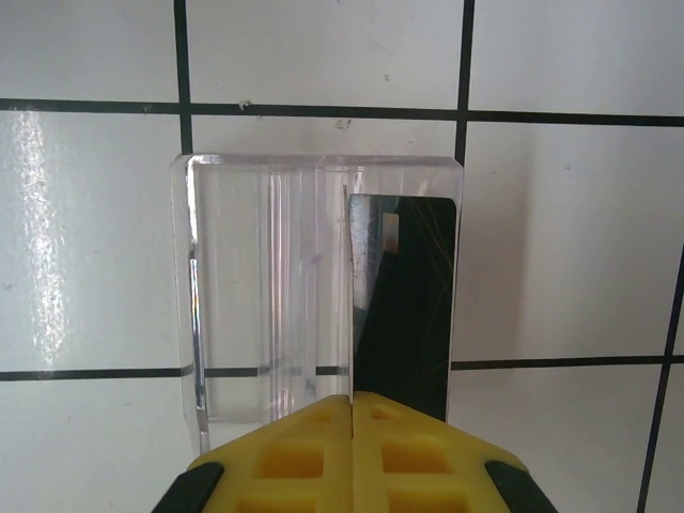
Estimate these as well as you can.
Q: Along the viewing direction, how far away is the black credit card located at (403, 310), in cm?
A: Around 9.9 centimetres.
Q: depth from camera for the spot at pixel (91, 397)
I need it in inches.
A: Maybe 6.5 inches.
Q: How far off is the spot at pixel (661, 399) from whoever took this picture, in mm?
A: Maybe 187 millimetres.
